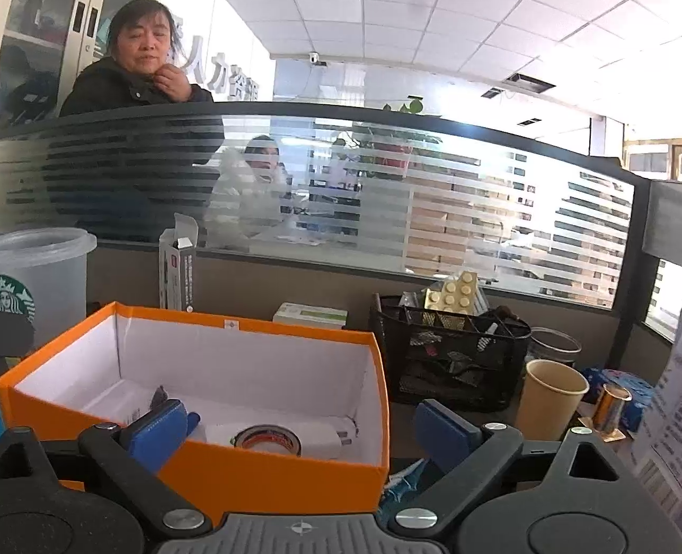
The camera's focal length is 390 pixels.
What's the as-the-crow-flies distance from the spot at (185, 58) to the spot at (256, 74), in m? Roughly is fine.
1.77m.

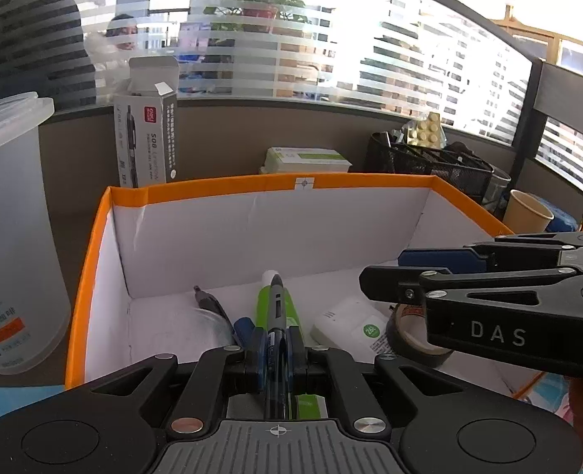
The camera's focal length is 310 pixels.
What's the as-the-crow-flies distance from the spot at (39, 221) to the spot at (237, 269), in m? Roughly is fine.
0.16m.

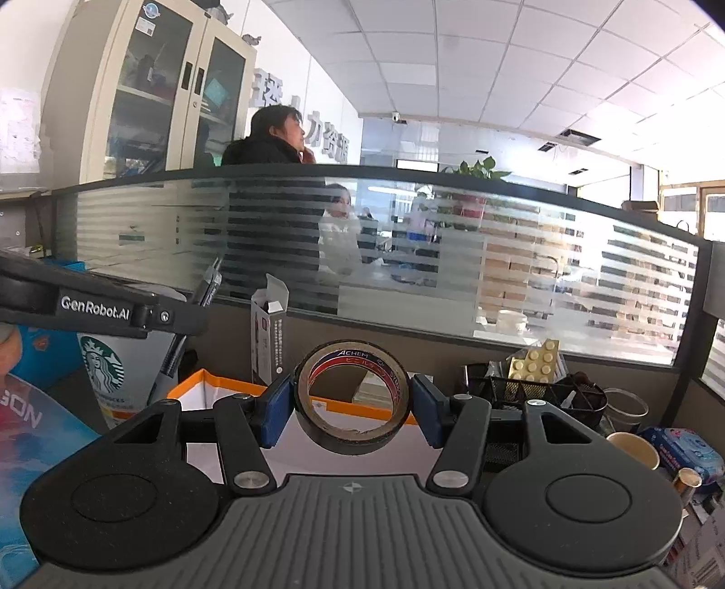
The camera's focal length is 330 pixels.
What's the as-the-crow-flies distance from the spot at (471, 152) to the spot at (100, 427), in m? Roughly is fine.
5.14m.

